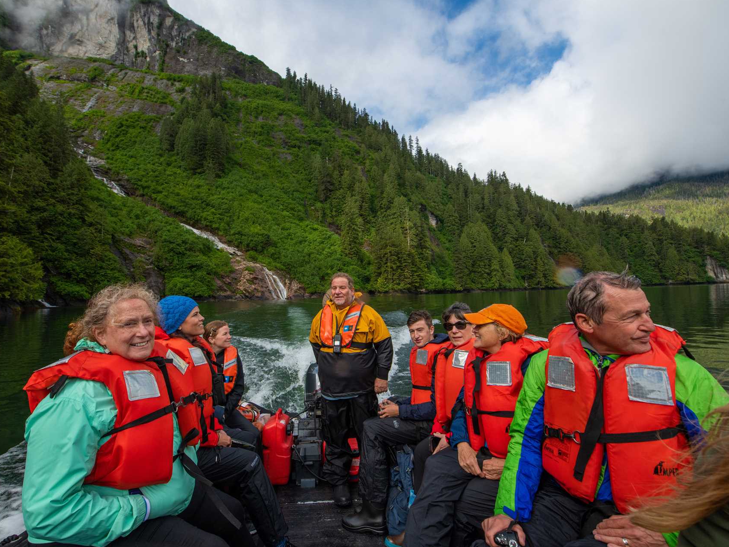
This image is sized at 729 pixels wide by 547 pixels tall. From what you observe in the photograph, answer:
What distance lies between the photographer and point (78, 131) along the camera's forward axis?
5177cm

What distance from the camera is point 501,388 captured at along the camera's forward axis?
97.1 inches

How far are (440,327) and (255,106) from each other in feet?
245

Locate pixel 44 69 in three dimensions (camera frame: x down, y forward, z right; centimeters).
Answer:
(-3885, 6423, -6089)

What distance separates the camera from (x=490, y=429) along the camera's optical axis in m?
2.48

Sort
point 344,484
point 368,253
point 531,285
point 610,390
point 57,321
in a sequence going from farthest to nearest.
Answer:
point 531,285
point 368,253
point 57,321
point 344,484
point 610,390

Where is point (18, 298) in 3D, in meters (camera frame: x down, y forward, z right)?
(1.24, 17.11, -17.62)

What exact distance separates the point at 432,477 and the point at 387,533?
1079 millimetres

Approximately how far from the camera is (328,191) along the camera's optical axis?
205 ft

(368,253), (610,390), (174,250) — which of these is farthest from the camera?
(368,253)

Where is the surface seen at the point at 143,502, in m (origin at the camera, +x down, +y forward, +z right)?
(1.10, 1.66, -1.07)

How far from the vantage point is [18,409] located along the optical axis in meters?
6.49

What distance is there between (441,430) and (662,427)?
160cm

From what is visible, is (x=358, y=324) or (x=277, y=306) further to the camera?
(x=277, y=306)

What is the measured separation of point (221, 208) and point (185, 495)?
49.4 meters

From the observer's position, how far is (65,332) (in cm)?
1387

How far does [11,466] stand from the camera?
4258 mm

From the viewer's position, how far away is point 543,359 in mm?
2215

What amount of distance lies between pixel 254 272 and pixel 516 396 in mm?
36500

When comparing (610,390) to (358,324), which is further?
(358,324)

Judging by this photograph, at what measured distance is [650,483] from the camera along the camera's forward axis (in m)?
1.72

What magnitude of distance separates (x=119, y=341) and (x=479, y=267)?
64162 mm

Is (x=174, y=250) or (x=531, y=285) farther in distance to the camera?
(x=531, y=285)
